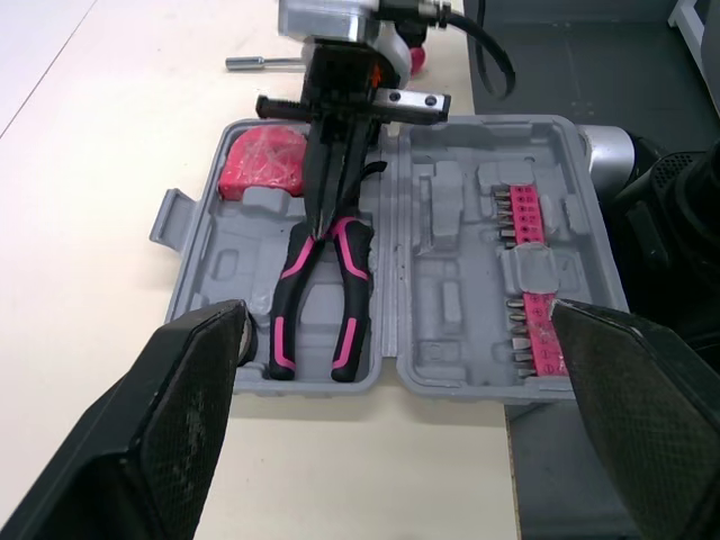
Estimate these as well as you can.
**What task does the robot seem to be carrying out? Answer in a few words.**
Handling pliers in a tool case

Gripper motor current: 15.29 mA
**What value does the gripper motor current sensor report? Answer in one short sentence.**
The gripper motor current is 15.29 mA.

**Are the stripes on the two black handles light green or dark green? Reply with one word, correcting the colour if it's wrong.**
Pink

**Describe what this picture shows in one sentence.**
A robot gripper is over an open gray tool case on a pale tabletop, with black-and-pink pliers on the left side and a pink strip of screwdriver bits on the right.

**In terms of distance from the camera, does the pink bit rack at pixel column 543, row 335 exceed pixel column 168, row 177? Return JSON.**
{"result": false}

**distance from camera to pixel column 681, row 461, in centimeters? Return JSON.**
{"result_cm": 6.1}

